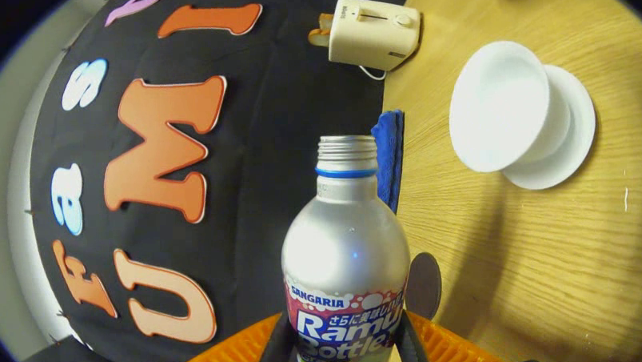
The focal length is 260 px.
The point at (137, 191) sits 50.4 centimetres from the camera.
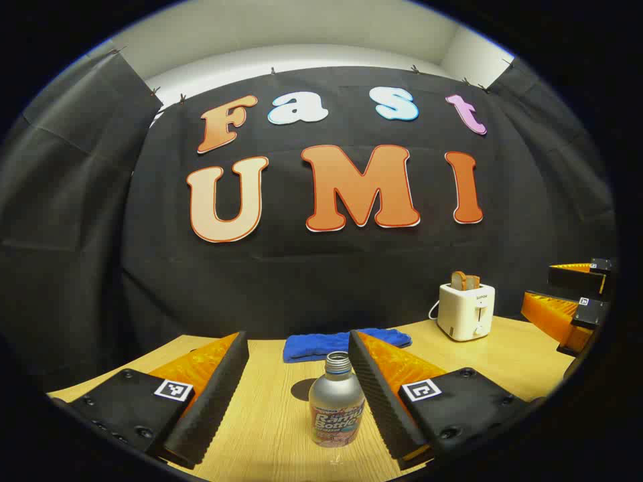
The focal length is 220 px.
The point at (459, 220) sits 63.2 centimetres from the camera.
